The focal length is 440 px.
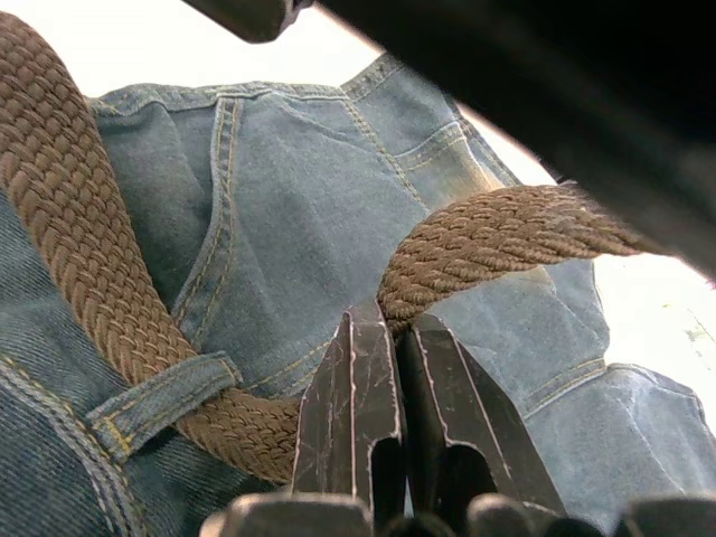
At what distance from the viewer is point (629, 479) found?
238 mm

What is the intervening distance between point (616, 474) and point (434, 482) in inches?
8.98

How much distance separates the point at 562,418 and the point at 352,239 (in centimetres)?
14.7

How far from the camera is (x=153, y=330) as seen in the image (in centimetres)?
11.8

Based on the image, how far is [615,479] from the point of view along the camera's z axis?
0.232 meters

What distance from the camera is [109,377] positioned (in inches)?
4.37

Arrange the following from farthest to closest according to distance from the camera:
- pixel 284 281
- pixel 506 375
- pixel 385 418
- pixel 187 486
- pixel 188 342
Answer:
pixel 506 375, pixel 284 281, pixel 188 342, pixel 187 486, pixel 385 418

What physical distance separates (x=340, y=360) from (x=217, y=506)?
70 millimetres

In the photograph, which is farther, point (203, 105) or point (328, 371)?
point (203, 105)

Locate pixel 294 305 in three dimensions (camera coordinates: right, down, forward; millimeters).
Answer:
(-25, 14, 174)

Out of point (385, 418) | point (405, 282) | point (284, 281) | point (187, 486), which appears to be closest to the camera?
point (385, 418)

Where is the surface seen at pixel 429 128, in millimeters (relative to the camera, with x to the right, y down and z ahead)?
(52, -104, 322)

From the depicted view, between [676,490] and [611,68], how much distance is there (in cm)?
30.9

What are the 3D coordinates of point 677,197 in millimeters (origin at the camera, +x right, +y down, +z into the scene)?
(33, -8, 45)

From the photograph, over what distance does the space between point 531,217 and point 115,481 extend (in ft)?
0.356

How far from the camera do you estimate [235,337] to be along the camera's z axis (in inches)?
5.78

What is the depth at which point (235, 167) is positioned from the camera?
0.645 feet

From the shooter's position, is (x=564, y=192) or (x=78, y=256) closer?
(x=564, y=192)

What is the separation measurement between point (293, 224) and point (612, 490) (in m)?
0.211

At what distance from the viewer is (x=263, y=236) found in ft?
0.608

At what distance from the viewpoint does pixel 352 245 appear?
0.218 metres

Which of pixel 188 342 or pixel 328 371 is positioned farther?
pixel 188 342

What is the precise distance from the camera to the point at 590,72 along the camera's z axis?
43 mm
